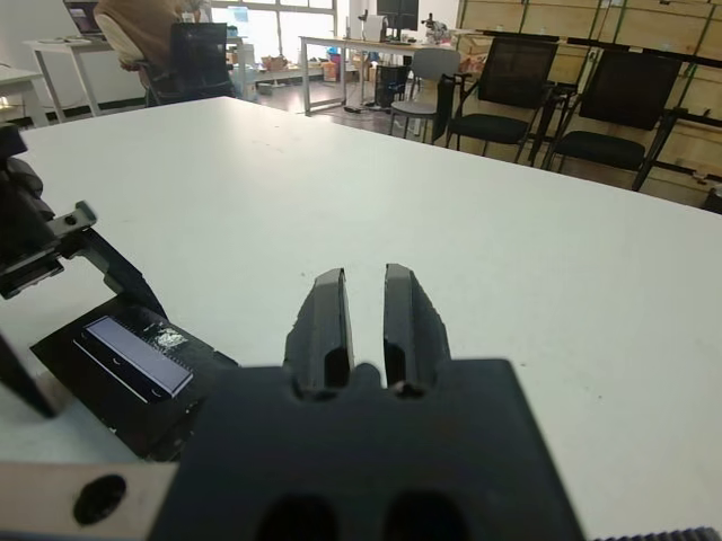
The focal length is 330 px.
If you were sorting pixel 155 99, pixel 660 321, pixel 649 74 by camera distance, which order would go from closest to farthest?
pixel 660 321
pixel 649 74
pixel 155 99

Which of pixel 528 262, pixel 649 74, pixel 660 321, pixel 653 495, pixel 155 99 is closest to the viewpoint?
pixel 653 495

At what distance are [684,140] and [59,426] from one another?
2.80 meters

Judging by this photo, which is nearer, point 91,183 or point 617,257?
point 617,257

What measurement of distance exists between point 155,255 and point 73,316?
0.08 m

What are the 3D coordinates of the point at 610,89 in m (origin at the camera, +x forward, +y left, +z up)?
(1.931, -1.393, 1.170)

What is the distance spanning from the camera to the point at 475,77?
230.6cm

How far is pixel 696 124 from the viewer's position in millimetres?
1844

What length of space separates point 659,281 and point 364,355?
0.947 feet

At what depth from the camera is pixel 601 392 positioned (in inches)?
8.10

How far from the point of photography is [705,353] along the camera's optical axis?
0.24 meters

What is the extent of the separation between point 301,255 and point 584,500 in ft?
0.85

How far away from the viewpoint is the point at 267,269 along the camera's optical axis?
28.6 cm

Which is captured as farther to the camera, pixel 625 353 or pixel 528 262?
pixel 528 262

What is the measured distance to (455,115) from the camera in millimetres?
2258

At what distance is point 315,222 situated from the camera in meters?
0.36

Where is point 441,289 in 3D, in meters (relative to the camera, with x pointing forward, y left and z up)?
(0.280, -0.058, 0.000)

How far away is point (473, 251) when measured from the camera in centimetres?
32.9

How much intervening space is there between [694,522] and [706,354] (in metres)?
0.14

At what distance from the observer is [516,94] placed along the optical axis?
2155 millimetres

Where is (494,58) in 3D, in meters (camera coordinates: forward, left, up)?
(2.227, -0.814, 1.548)

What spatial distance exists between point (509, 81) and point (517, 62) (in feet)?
0.41

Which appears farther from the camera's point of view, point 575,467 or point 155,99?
point 155,99
